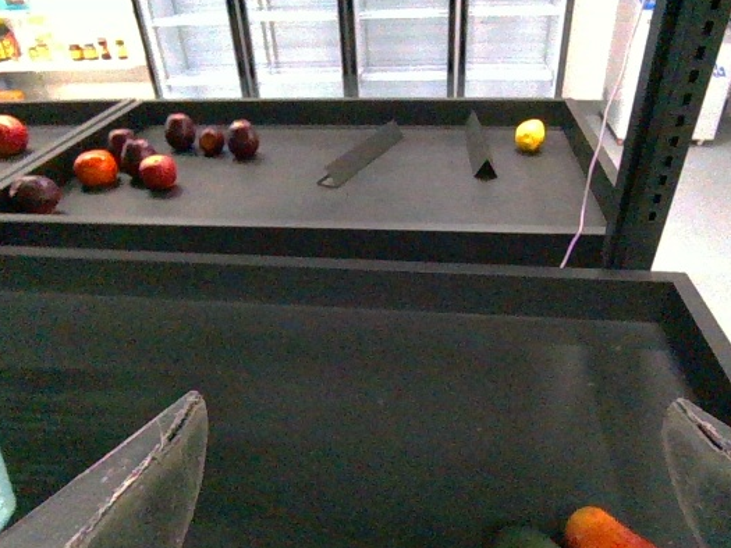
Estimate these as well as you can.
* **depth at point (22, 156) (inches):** 58.2
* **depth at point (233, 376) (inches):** 28.1
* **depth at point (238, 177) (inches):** 50.5
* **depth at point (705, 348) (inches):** 24.6
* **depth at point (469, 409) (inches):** 25.4
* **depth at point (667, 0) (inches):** 24.3
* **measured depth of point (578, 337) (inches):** 29.5
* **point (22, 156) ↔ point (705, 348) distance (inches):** 62.7
